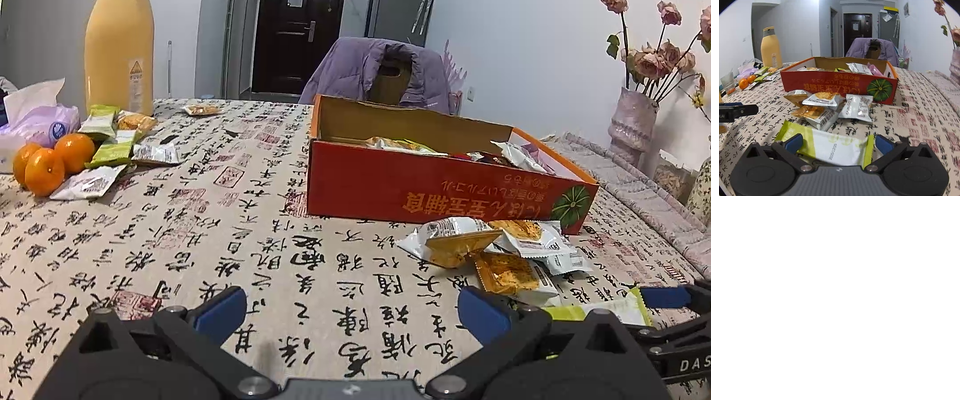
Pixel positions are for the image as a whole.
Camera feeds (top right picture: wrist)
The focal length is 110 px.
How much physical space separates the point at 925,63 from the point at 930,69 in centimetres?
16.3

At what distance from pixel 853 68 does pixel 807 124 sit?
0.17m

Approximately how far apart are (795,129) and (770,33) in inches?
27.95

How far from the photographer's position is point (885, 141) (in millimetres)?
106

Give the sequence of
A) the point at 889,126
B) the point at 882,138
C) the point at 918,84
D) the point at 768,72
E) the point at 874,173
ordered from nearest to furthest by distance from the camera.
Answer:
the point at 874,173 → the point at 882,138 → the point at 889,126 → the point at 918,84 → the point at 768,72

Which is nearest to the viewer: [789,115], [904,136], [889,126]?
[904,136]

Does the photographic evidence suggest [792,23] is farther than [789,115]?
Yes

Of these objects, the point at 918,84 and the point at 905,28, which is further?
the point at 905,28

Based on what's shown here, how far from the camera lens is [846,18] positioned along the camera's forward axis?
3454 mm

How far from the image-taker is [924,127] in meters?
0.19

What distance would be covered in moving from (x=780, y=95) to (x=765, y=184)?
32.1 cm

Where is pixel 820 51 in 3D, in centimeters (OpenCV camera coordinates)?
(-49.6, -146.2, 255.9)

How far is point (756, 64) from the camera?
72.91 inches

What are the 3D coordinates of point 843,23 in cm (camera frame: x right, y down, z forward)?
(12.6, -350.1, 361.3)

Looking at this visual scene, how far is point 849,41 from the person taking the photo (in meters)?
4.00

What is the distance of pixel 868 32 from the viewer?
3.63 m

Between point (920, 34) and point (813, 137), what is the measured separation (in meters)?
1.78

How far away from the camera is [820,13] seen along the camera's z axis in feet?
6.61

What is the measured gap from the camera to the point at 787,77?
291 millimetres

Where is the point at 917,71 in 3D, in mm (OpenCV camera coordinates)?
(1090, -529, 1242)

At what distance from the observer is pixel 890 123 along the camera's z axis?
0.671 feet

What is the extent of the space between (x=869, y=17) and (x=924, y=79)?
4.50 metres
